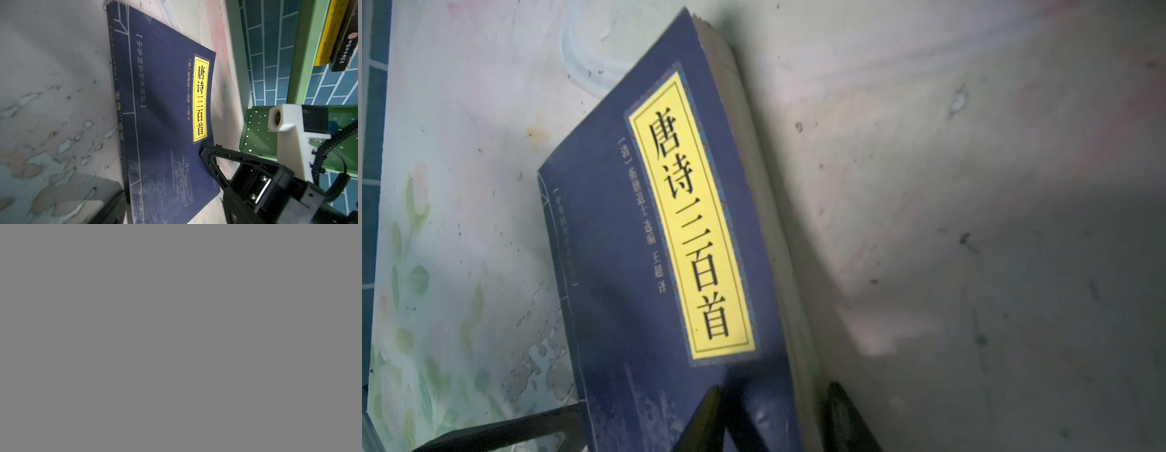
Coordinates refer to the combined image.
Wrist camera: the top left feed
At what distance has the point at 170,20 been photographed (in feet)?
0.418

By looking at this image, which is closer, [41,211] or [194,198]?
[41,211]

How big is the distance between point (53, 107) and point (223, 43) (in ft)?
0.925

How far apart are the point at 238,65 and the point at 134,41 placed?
1.232 ft

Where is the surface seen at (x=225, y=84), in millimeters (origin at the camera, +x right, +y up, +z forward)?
(111, 75, 275)

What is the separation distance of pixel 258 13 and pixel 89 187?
528 mm

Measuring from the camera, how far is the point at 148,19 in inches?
3.91

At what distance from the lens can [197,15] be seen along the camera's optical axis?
0.547 ft

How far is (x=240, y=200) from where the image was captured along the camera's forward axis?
3.11 inches

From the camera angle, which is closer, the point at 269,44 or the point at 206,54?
the point at 206,54

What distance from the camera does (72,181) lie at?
0.071 m

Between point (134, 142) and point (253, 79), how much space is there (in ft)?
2.051

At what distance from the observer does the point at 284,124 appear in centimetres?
13.9

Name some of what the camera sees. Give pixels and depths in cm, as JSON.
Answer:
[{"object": "yellow title label", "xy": [200, 96], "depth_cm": 15.4}]

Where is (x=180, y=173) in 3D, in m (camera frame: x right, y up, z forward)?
(0.006, -0.051, 0.130)

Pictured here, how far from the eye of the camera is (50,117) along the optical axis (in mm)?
64

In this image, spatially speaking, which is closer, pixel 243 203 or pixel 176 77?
pixel 243 203

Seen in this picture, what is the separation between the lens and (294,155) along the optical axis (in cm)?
13.9
